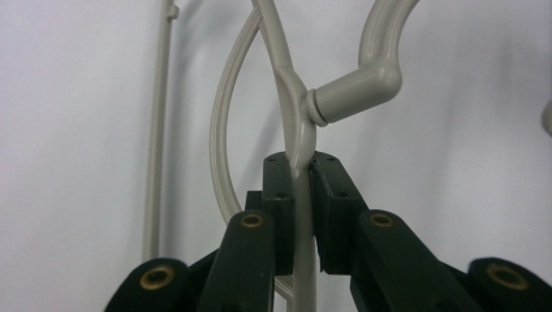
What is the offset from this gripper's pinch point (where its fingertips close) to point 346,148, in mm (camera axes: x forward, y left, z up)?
(94, -42, 13)

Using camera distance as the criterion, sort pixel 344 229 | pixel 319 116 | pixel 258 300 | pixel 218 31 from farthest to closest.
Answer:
1. pixel 218 31
2. pixel 319 116
3. pixel 344 229
4. pixel 258 300

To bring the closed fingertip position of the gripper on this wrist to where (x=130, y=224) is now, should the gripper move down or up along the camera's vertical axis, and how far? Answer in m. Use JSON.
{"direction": "down", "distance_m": 0.034}

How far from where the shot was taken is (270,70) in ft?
0.746

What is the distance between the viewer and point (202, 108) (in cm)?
20.8

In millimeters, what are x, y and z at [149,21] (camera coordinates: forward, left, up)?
(235, 106, 113)

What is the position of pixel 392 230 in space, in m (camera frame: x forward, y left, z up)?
(0.065, -0.027, -0.017)

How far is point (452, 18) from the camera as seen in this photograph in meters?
0.269

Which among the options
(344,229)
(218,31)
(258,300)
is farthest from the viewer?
(218,31)

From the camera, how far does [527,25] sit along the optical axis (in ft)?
0.899

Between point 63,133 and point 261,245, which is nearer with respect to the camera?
point 261,245

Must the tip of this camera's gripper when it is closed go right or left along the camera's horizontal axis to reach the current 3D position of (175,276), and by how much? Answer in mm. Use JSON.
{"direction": "left", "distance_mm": 30}

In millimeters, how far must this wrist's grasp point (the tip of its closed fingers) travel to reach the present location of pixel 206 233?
90

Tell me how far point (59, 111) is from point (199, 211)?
0.124 meters

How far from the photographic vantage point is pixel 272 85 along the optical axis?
0.729 feet

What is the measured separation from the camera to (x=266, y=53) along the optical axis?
233 mm

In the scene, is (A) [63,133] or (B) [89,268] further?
(A) [63,133]

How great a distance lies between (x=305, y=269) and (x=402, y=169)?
14.4cm

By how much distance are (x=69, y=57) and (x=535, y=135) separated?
1.220 feet

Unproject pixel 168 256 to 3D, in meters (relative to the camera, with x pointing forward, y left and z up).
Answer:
(0.167, 0.064, -0.060)

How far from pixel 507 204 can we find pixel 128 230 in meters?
0.258

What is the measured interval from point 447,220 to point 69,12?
1.089 feet

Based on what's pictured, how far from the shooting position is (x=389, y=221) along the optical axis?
69mm

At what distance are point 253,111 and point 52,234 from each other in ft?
0.483

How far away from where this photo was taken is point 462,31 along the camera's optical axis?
0.264 meters

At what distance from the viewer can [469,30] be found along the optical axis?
0.870ft
